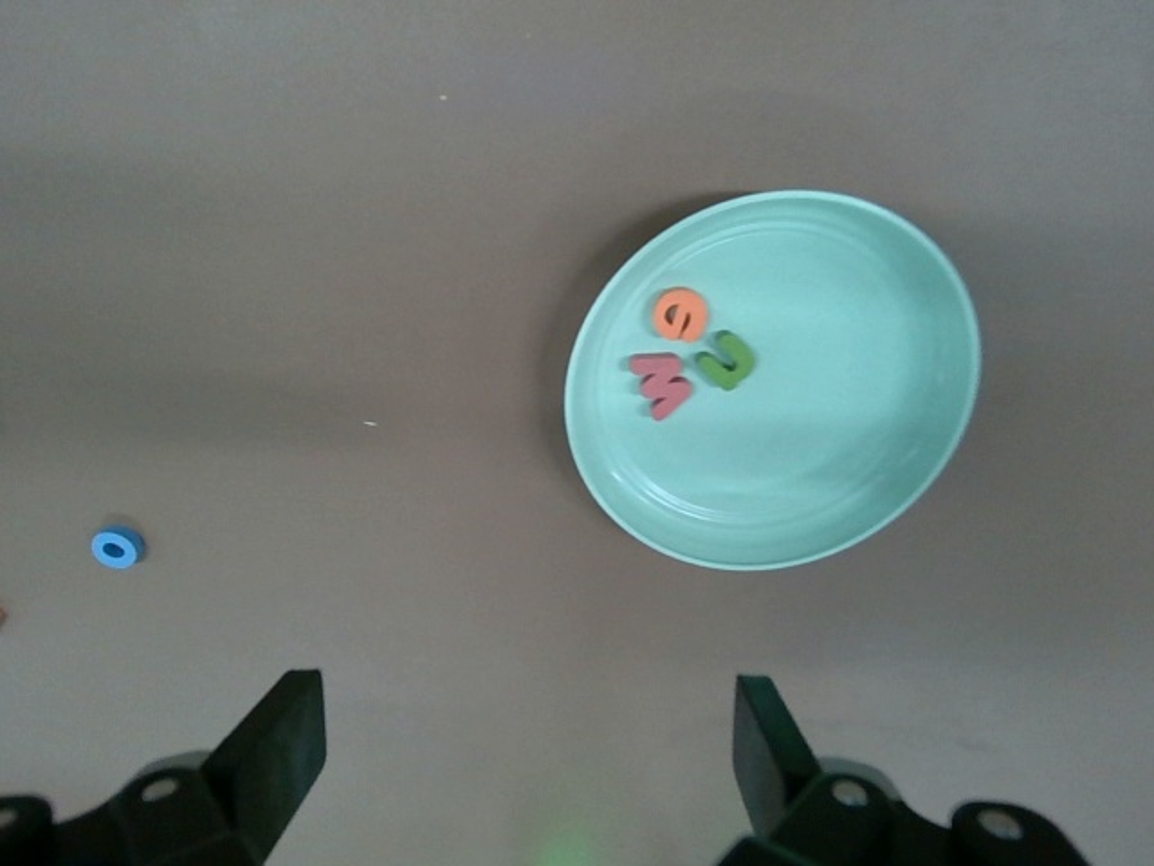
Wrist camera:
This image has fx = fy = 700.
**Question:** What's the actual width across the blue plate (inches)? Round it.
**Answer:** Probably around 8 in.

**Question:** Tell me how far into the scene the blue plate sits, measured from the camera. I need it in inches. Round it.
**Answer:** 15 in.

